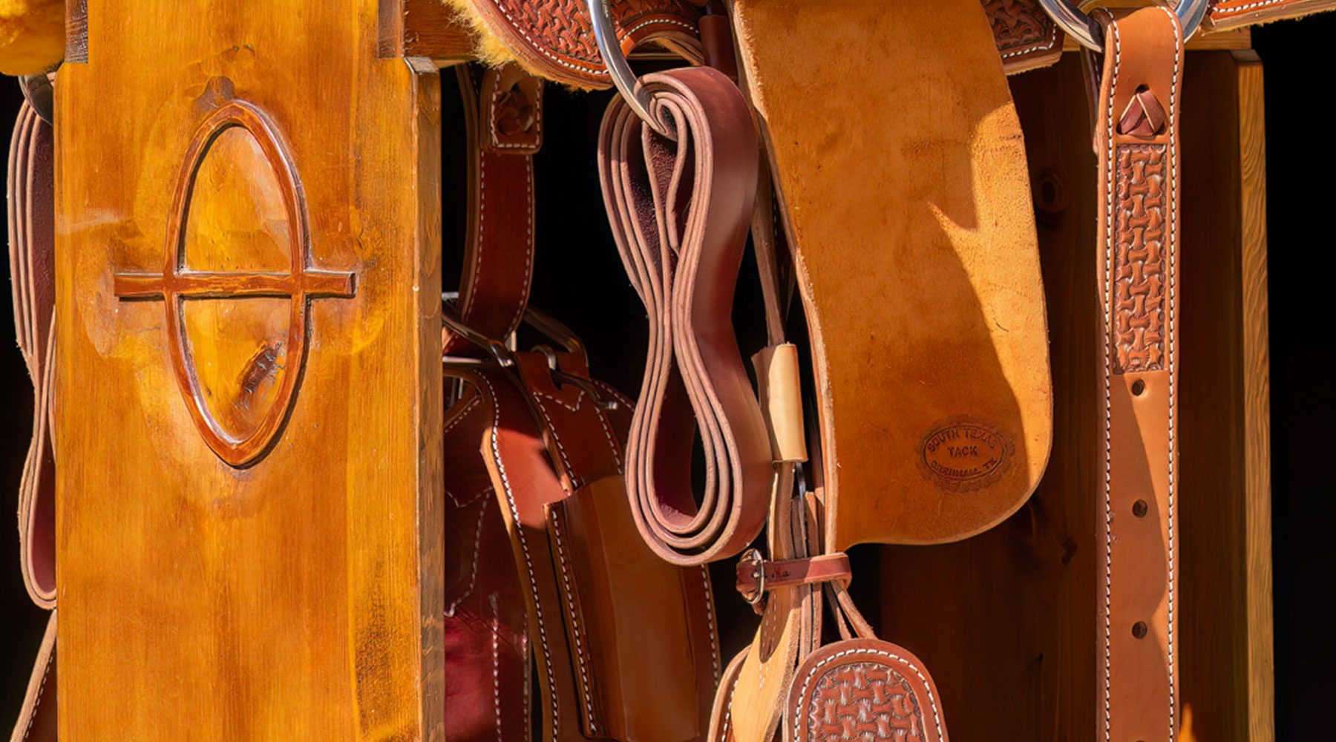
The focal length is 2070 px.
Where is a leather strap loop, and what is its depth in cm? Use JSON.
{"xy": [691, 312], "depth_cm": 118.6}
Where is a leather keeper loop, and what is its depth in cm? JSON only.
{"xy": [781, 401], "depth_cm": 120.7}
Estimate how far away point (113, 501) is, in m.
1.35
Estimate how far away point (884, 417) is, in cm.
122.7
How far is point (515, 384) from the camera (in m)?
1.55
